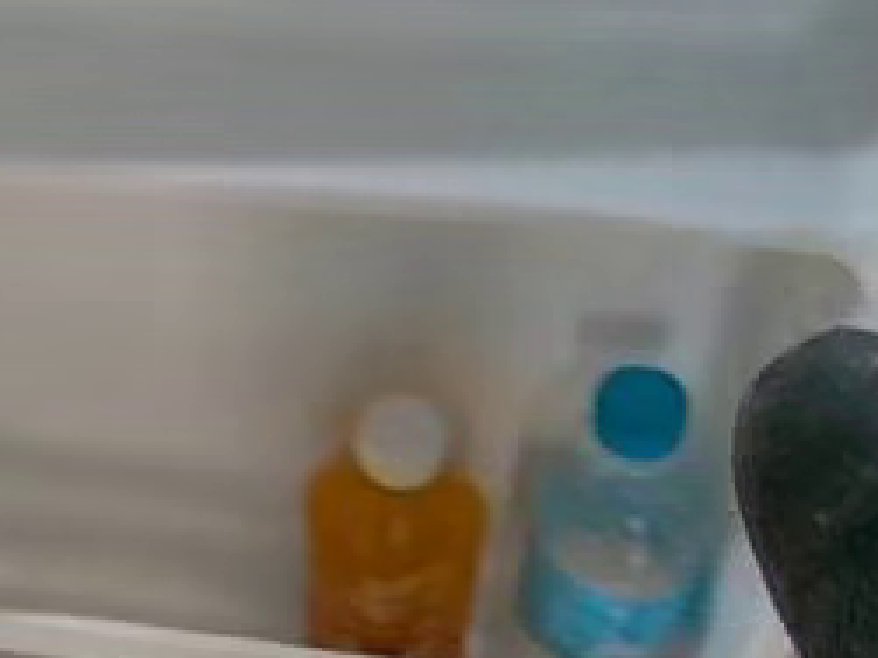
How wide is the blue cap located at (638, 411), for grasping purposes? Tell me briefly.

1.2 in wide.

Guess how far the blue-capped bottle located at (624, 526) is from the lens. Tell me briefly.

19.3 in from the camera.

